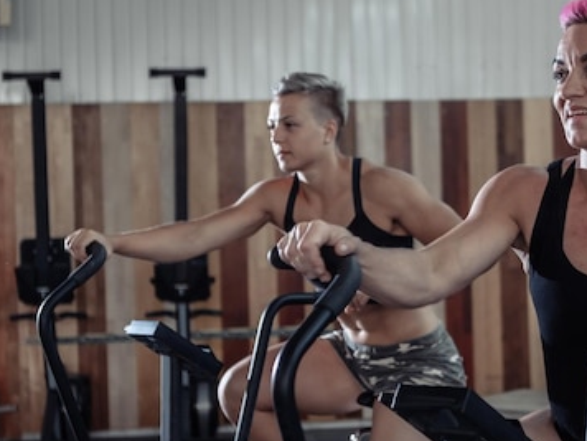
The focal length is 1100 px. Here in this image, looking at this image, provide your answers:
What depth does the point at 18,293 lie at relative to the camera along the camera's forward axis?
6.30m

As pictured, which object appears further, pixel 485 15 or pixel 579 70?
pixel 485 15

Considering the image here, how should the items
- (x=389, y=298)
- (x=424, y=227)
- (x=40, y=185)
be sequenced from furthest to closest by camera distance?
(x=40, y=185)
(x=424, y=227)
(x=389, y=298)

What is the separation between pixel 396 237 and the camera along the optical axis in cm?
309

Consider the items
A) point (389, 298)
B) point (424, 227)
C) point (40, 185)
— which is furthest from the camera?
point (40, 185)

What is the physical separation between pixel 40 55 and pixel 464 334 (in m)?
3.11

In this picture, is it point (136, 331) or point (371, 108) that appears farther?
point (371, 108)

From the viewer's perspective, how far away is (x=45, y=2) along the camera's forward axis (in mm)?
6682

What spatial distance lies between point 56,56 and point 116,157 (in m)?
0.69

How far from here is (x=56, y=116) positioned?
21.9 ft

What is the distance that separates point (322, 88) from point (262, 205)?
399 mm

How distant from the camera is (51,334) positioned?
238cm

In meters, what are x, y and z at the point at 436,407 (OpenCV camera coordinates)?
(0.19, 0.25, 1.45)

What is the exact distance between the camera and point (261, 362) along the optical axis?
7.41ft

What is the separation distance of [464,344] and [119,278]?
2.18m

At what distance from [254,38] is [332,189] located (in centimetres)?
375

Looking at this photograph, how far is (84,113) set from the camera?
6711 millimetres

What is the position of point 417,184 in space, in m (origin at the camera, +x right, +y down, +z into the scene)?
(0.35, -0.10, 3.08)

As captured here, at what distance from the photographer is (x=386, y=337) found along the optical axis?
302 cm

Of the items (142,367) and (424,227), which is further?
(142,367)

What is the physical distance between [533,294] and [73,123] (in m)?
4.94

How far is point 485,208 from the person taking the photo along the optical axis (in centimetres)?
221

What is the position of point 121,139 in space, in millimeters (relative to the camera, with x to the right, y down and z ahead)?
(-1044, -489, 6734)
